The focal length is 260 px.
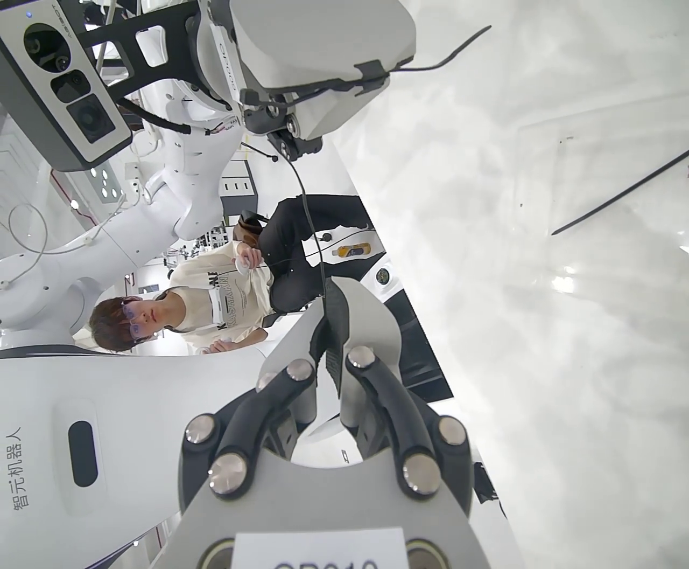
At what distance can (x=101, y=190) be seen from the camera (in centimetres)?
341.6

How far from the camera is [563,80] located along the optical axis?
5.43 inches

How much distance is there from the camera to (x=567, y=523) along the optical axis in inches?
7.17

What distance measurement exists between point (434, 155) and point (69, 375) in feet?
1.588

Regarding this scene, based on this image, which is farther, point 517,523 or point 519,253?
point 517,523

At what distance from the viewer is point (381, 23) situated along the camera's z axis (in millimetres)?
76

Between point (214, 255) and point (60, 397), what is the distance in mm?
846

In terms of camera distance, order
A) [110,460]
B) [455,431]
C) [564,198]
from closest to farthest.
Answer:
[455,431] → [564,198] → [110,460]

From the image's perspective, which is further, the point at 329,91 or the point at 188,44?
the point at 188,44

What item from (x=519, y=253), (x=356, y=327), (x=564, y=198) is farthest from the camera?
(x=519, y=253)

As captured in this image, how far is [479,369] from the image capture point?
24.7 centimetres

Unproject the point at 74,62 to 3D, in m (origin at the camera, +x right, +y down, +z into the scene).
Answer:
(-0.109, -0.097, 0.096)

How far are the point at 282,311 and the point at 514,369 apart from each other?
92.3 centimetres

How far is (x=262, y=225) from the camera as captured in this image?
134.2 centimetres

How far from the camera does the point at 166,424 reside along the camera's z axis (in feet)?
1.151

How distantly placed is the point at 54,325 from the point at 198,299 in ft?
1.925

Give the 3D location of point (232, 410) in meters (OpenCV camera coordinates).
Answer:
(-0.028, 0.035, 0.074)

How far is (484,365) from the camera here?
9.52 inches

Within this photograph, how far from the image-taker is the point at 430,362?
0.766 meters

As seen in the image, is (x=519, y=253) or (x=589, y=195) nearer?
(x=589, y=195)

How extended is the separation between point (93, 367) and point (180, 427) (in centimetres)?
13.9

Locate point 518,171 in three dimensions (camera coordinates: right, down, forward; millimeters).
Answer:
(139, -85, 178)

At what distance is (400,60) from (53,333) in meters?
0.522
